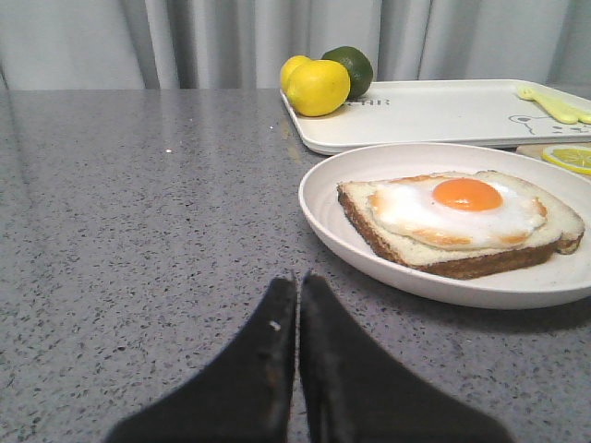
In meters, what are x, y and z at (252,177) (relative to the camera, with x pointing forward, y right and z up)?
(0.377, -0.037, 0.019)

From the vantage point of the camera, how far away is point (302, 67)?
1.692 ft

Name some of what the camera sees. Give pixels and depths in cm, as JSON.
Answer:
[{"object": "plate", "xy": [324, 198], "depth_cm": 31.7}]

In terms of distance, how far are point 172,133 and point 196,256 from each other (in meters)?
0.249

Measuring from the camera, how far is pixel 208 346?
204mm

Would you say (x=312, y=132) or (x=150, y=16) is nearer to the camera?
(x=312, y=132)

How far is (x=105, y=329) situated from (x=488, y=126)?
443 millimetres

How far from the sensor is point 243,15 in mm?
673

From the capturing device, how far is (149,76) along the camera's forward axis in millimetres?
679

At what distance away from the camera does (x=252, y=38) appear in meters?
0.681

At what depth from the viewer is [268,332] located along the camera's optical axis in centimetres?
8.9

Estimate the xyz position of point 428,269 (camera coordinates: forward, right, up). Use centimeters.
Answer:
(23.0, 6.7, -3.5)

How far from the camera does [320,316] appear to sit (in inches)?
3.79

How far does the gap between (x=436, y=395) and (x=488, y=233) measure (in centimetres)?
20.1

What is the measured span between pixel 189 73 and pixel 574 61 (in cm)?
62.7

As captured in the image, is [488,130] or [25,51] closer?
[488,130]

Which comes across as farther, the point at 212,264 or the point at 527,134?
the point at 527,134

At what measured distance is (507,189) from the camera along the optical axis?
0.299 metres
